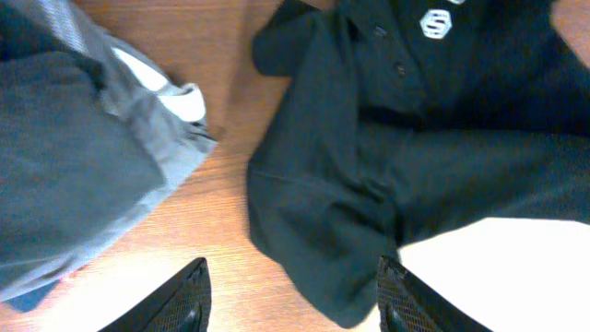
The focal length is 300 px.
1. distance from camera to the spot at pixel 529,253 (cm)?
31 centimeters.
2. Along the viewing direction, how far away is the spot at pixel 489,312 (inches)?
12 inches.
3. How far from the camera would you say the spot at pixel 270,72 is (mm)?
281 millimeters.
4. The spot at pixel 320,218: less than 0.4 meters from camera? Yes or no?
Yes.
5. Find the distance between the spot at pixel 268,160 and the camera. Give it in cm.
27 centimeters.
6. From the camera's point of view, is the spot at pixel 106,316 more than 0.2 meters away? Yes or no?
Yes.
